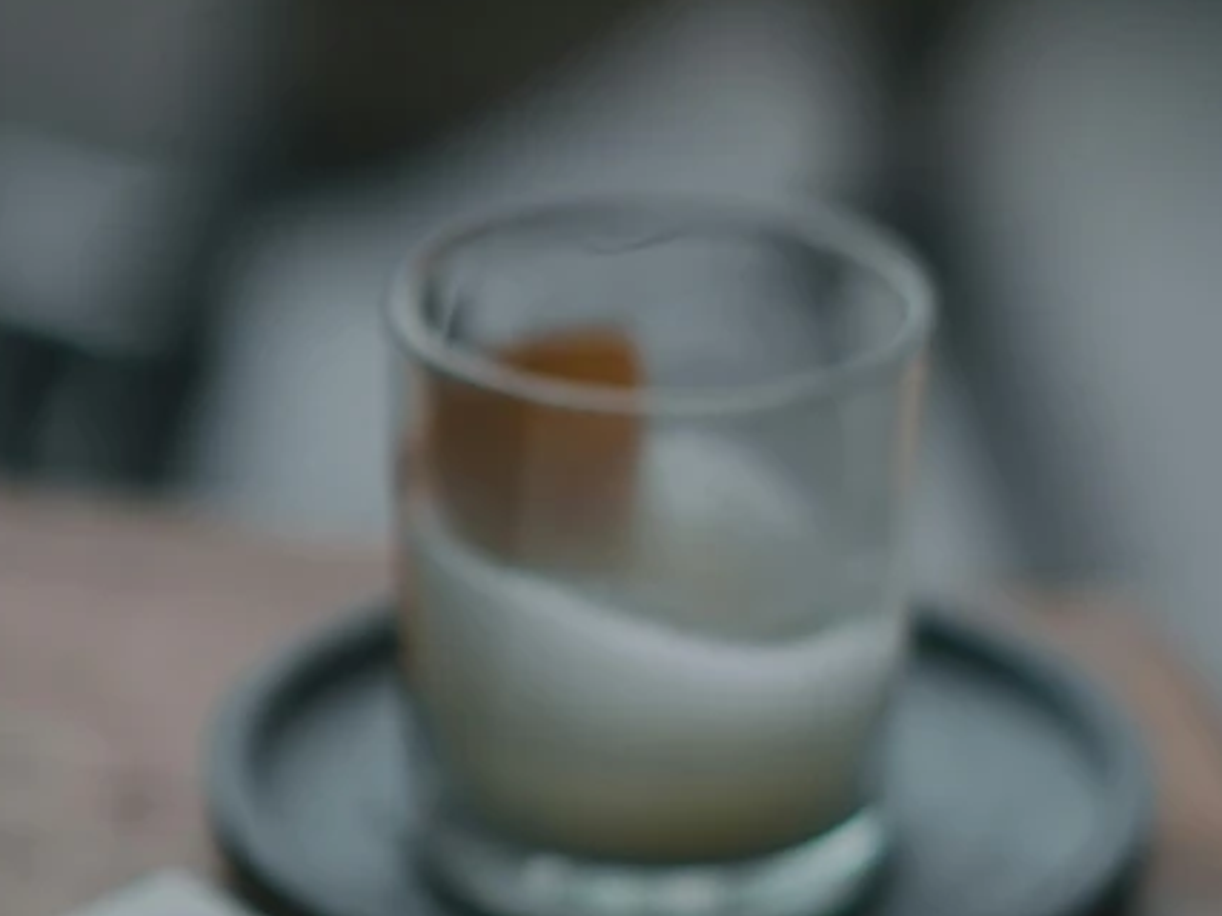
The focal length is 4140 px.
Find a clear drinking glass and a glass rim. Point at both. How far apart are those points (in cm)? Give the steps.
Clear drinking glass: pixel (653, 562), depth: about 57.0 cm
Glass rim: pixel (676, 396), depth: about 61.4 cm
Difference in the image plane: about 2.9 cm
Depth difference = 61.4 - 57.0 = 4.4 cm
Total distance = sqrt(difference in the image plane^2 + depth difference^2) = sqrt(2.9^2 + 4.4^2) = 5.3 cm
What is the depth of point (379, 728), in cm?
64.9
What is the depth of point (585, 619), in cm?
56.8
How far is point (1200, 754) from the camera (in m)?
0.666
